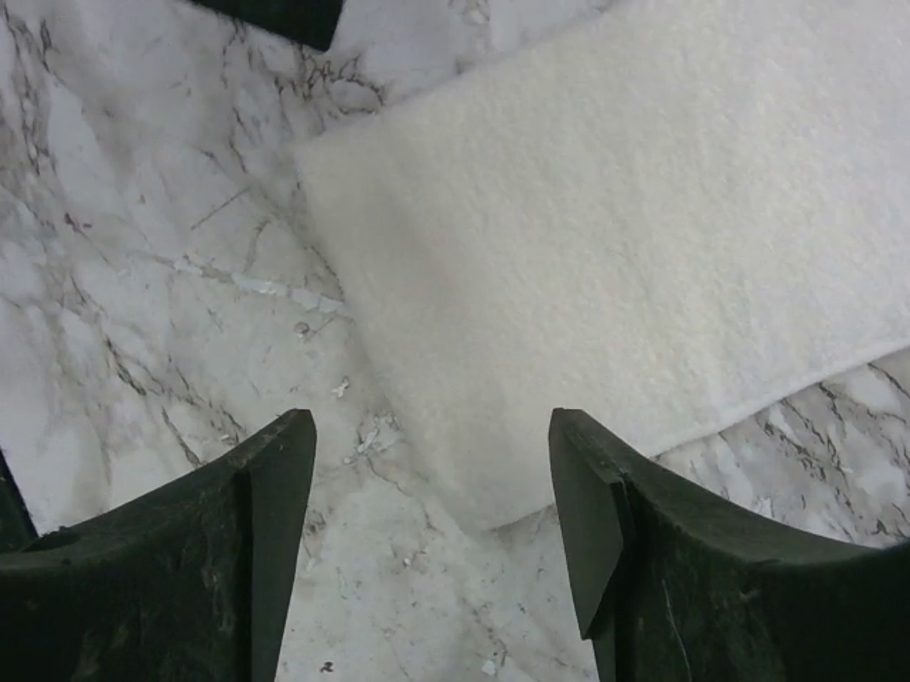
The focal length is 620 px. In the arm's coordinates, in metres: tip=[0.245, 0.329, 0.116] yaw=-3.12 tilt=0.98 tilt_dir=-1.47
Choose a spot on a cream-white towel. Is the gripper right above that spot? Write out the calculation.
Cream-white towel: pixel (718, 198)
Where the gripper would land: (468, 414)
Error right in the image ≈ 0.098 m
Error up in the image ≈ 0.083 m
Image right, in the arm's axes = (cos(yaw), sin(yaw)) = (cos(-3.12), sin(-3.12)) = (-1.000, -0.022)
Image up, in the arm's axes = (-sin(yaw), cos(yaw)) = (0.022, -1.000)
Move = error right × image right + error up × image up = 0.098 × (-1.000, -0.022) + 0.083 × (0.022, -1.000) = (-0.096, -0.085) m
New position = tip + move = (0.245, 0.329) + (-0.096, -0.085) = (0.149, 0.244) m
Distance to move = √((-0.096)² + (-0.085)²) = 0.128 m
Lined up (within 0.02 m)? 0.128 ≥ 0.02, so no
